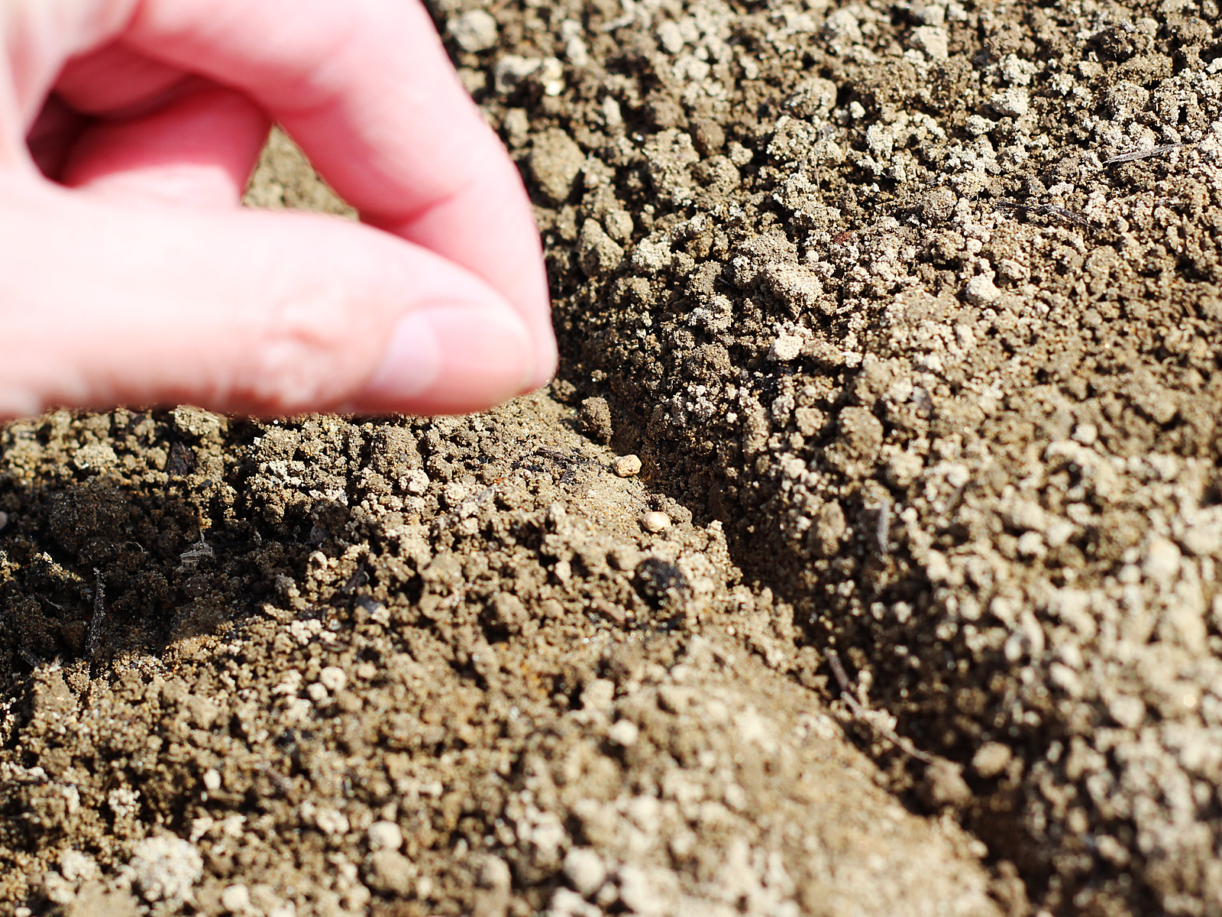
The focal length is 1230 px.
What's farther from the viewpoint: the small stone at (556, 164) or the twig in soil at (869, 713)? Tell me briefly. the small stone
